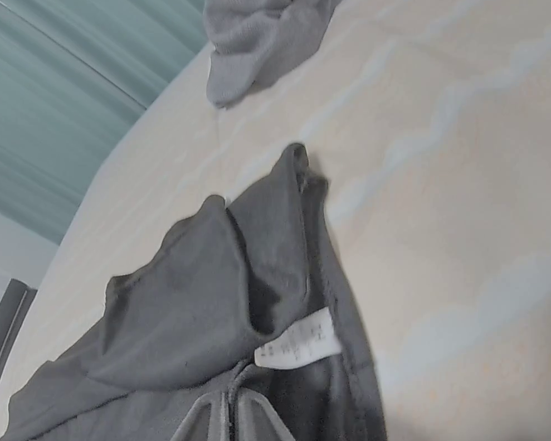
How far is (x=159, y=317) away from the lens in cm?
15.7

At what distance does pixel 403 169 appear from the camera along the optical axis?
0.124 metres

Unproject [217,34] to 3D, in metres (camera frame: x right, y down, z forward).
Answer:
(-0.056, -0.203, 0.280)

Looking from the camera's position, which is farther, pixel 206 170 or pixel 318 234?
pixel 206 170

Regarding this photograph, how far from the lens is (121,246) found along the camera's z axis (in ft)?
1.069

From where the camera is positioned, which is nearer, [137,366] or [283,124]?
[137,366]

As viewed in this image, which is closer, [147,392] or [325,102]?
[147,392]

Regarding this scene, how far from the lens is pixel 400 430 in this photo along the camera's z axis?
7.1cm

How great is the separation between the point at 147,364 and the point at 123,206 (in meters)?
0.366

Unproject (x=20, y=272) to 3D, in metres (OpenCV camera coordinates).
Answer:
(-2.056, 0.394, 1.751)

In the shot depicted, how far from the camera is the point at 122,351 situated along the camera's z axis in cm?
15.9

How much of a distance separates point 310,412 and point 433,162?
0.108 meters

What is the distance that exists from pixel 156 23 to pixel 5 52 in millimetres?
914

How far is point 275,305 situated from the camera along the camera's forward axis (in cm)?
11.4

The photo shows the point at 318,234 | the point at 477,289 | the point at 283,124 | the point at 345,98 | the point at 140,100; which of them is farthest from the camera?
the point at 140,100

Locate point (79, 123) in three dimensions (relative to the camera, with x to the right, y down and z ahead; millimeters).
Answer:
(-1178, -631, 1486)

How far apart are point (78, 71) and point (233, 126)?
160.6 cm

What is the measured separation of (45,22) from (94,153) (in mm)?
867

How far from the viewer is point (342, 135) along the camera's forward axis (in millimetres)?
164

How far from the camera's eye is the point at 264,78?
276 millimetres

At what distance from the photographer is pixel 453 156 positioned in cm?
11.0

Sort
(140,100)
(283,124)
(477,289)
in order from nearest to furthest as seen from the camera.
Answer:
(477,289)
(283,124)
(140,100)

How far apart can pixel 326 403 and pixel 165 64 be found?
1.667 meters
